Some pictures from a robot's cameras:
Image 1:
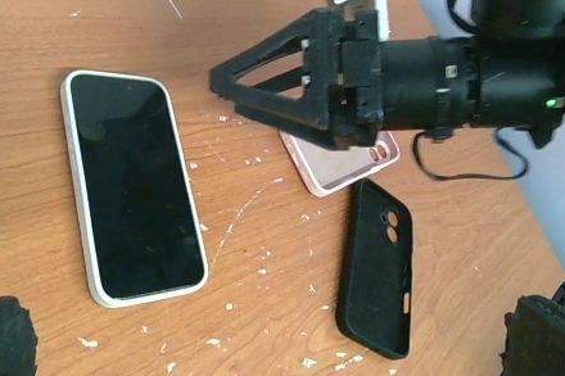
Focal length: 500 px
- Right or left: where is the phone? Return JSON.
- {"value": "left"}
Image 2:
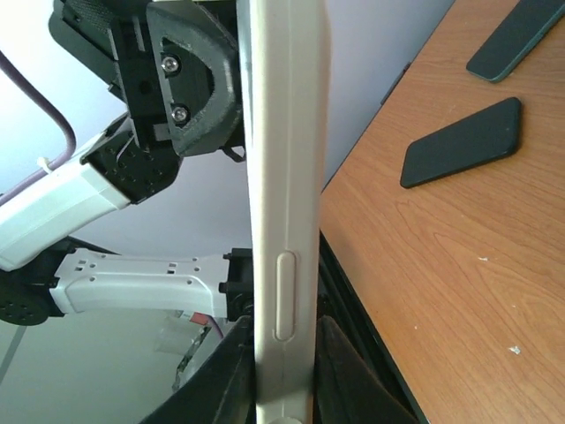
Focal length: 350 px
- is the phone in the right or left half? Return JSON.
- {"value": "right"}
